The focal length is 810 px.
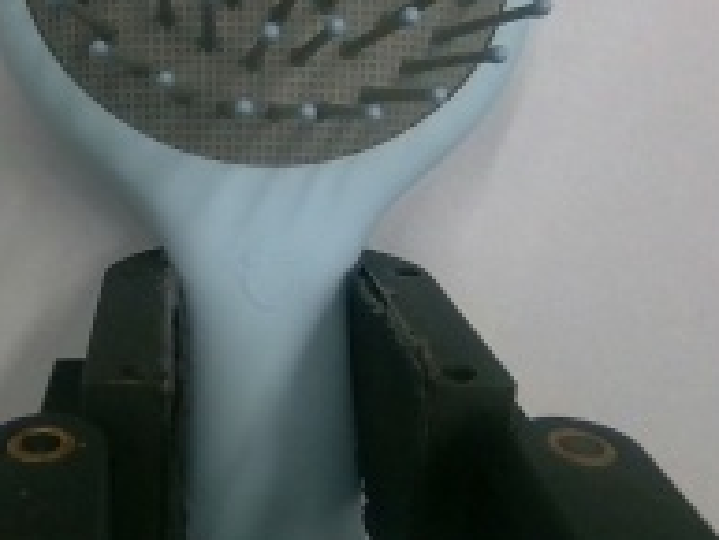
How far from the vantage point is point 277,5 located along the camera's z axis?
83 mm

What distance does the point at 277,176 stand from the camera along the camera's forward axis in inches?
3.41

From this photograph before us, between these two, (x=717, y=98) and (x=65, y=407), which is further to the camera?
(x=717, y=98)

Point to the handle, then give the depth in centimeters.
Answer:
(270, 433), 8.5 centimeters

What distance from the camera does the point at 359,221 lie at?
0.296ft

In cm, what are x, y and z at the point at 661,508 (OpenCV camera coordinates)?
(2.2, 1.8, 6.8)

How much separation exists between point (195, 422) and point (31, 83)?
4.1 cm

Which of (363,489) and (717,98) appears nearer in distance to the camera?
(363,489)

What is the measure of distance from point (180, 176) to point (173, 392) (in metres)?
0.02

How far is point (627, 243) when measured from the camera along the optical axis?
0.13 metres

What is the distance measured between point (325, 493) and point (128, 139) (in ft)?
0.14

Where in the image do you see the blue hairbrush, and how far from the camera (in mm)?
(277, 154), 86 mm

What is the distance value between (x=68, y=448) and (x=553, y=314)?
0.250 feet

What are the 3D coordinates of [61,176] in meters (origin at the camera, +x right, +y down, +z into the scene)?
(-0.042, -0.013, 0.109)

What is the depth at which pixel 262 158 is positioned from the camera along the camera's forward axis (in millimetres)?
86

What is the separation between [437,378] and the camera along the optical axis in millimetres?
73

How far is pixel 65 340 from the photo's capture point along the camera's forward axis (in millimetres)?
106

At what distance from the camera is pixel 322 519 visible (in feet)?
0.28
